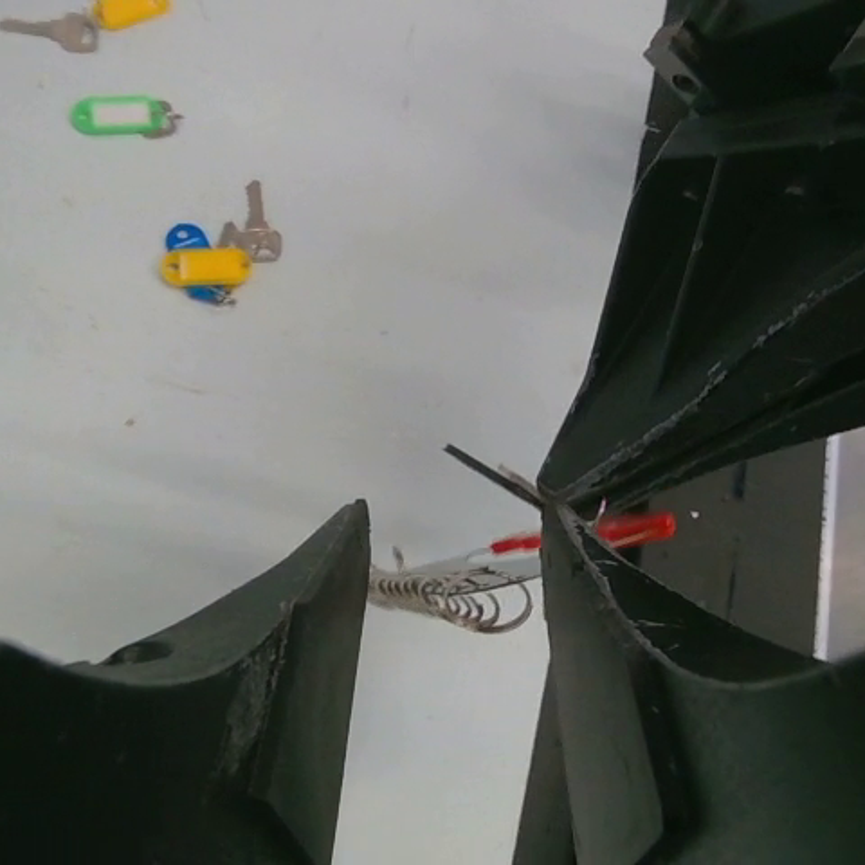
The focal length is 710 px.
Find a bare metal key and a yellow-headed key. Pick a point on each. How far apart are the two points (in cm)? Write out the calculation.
Bare metal key: pixel (76, 31), depth ≈ 41.7 cm
Yellow-headed key: pixel (184, 265), depth ≈ 38.6 cm
Gap across the image ≈ 16.8 cm
Depth gap = 41.7 − 38.6 = 3.1 cm
Distance = √(gap across the image² + depth gap²) = √(16.8² + 3.1²) = 17.1 cm
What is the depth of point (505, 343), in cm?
43.1
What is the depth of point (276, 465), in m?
0.377
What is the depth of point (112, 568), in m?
0.345
